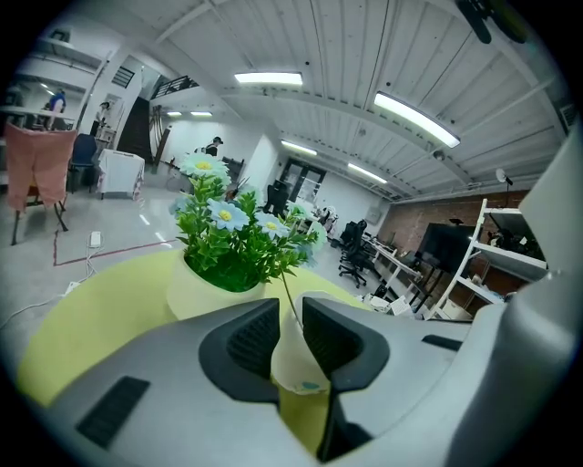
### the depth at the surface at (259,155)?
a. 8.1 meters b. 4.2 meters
b. 4.2 meters

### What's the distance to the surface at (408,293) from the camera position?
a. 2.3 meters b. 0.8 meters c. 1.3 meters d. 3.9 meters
a. 2.3 meters

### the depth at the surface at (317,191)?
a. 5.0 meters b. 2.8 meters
a. 5.0 meters

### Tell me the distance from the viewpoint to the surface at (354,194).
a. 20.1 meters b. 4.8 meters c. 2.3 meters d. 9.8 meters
b. 4.8 meters

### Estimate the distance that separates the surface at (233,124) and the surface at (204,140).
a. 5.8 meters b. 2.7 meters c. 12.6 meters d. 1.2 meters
d. 1.2 meters

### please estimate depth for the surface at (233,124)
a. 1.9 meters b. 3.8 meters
b. 3.8 meters

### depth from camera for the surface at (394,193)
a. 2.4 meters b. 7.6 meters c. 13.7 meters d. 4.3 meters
d. 4.3 meters

